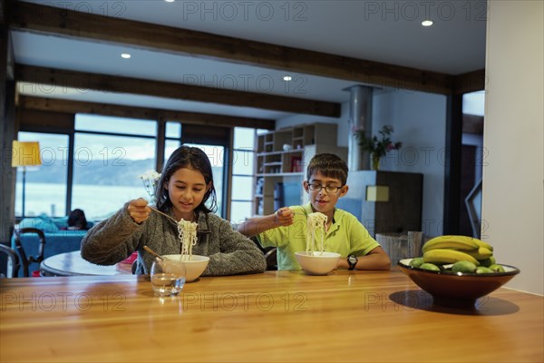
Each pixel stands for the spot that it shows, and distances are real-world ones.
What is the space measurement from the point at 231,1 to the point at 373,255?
2.58 meters

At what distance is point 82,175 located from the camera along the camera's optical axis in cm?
855

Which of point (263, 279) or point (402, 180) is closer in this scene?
point (263, 279)

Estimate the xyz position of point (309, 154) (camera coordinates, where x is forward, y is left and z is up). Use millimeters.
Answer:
(7531, -603, 429)

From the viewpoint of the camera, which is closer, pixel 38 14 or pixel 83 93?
pixel 38 14

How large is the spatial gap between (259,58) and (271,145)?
4.78 m

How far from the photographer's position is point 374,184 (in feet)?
17.9

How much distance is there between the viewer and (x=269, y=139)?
941 cm

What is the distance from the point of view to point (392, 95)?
6434 mm

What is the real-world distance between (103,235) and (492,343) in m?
1.04

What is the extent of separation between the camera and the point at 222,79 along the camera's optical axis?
6309 mm

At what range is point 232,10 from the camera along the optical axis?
3830 millimetres

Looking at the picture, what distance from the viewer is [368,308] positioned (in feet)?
3.69

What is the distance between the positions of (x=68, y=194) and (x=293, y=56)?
5.43 meters

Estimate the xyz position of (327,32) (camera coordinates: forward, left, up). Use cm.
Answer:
(427, -51, 135)

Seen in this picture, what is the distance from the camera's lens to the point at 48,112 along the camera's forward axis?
8.19 metres

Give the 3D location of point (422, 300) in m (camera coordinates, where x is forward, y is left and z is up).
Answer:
(1.23, -0.39, -0.31)

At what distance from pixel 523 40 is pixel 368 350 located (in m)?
1.19

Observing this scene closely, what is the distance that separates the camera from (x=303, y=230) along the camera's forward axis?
1981mm

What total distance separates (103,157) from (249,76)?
13.0 ft

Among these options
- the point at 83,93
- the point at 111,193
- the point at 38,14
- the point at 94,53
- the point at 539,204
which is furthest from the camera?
the point at 111,193

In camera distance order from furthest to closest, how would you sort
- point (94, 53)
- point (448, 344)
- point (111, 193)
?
point (111, 193) → point (94, 53) → point (448, 344)

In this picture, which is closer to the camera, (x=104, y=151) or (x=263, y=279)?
(x=263, y=279)
